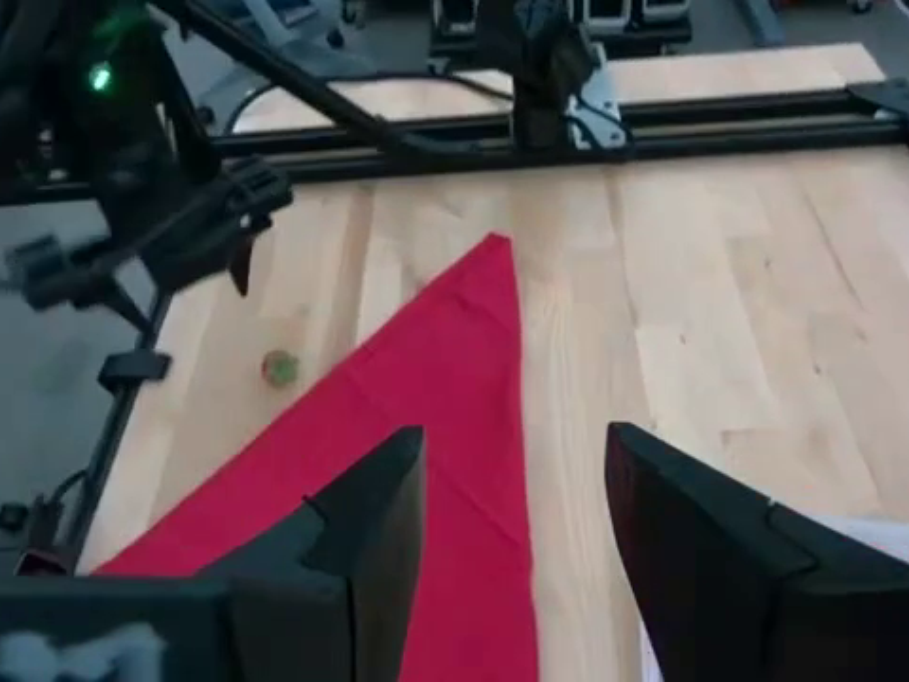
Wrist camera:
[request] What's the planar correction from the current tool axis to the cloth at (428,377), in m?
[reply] 0.033 metres left, then 0.142 metres down.
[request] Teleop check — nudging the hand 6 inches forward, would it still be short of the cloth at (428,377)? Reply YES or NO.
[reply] YES.
